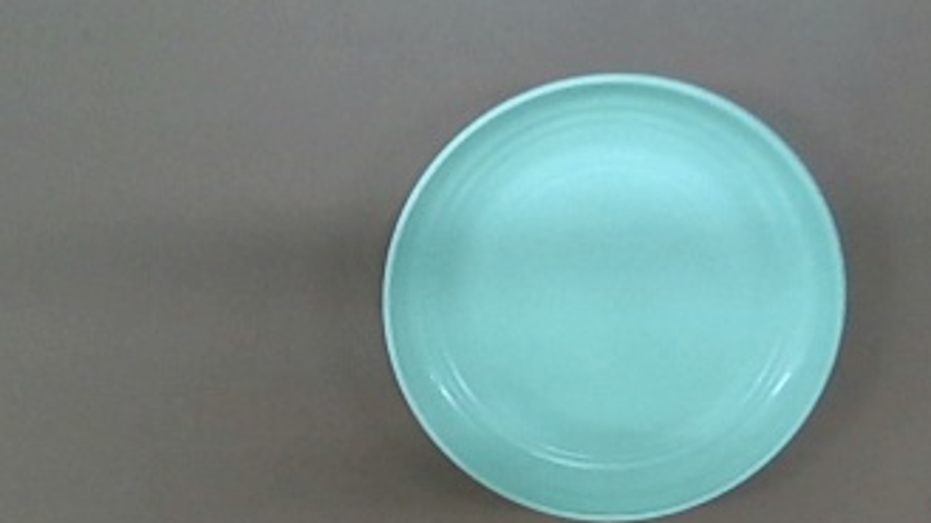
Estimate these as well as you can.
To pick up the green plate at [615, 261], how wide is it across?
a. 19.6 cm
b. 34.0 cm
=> a. 19.6 cm
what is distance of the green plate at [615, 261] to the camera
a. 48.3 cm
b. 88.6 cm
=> a. 48.3 cm
